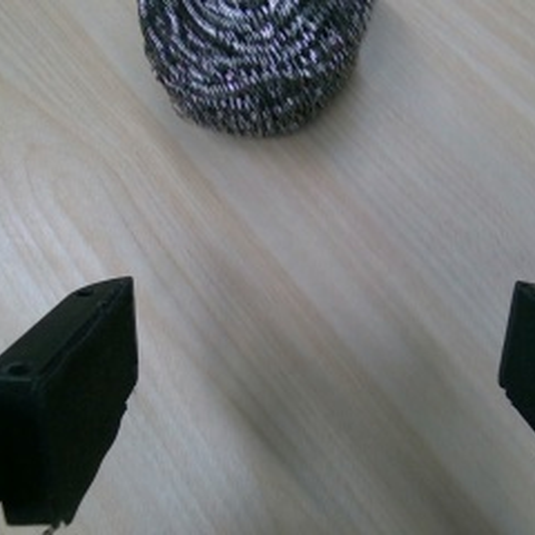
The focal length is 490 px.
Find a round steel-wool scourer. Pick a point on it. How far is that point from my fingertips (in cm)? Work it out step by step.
Where the fingertips would meet: at (309, 295), depth ≈ 11.2 cm
Round steel-wool scourer: at (250, 59), depth ≈ 11.1 cm
Ahead = object depth - fingertip depth = 11.1 - 11.2 = -0.1 cm
Right of the fingertips ≈ -1.3 cm
Down from the fingertips ≈ -5.4 cm
Straight-line distance = √(ahead² + right² + down²) = √((-0.1)² + (-1.3)² + (-5.4)²) = 5.6 cm
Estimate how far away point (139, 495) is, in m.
0.129
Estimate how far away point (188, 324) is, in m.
0.135
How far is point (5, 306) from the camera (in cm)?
14.1
